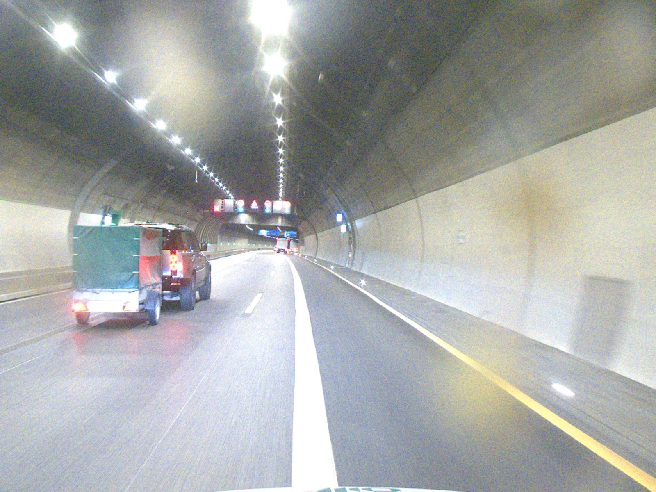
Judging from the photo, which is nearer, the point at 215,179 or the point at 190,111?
the point at 190,111

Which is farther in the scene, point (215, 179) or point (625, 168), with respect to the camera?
point (215, 179)

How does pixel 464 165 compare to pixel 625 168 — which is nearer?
pixel 625 168

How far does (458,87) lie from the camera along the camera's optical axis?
42.5 feet

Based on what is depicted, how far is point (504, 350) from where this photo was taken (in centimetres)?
988

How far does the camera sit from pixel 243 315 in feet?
47.4

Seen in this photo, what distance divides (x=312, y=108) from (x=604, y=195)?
18413mm

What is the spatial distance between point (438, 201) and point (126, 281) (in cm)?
1072

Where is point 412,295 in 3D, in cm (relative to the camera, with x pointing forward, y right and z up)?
(2073, 263, -147)

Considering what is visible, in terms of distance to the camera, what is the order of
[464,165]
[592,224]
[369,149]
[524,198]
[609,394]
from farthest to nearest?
[369,149]
[464,165]
[524,198]
[592,224]
[609,394]

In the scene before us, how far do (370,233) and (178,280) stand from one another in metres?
22.9

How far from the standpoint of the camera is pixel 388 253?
29.9 m

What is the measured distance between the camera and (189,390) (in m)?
6.82

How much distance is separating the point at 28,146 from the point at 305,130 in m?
12.4

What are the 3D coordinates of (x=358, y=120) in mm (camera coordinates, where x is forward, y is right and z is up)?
(22606, 1033, 4087)

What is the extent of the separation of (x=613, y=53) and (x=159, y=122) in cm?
2996

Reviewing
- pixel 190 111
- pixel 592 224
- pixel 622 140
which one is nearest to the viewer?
pixel 622 140

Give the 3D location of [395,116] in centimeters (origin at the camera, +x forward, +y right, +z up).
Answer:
(1829, 185, 341)

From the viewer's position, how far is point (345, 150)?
28690mm

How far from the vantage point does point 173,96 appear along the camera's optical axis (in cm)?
3060

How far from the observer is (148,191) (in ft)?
167

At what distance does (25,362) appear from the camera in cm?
830

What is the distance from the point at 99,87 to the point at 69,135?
423cm
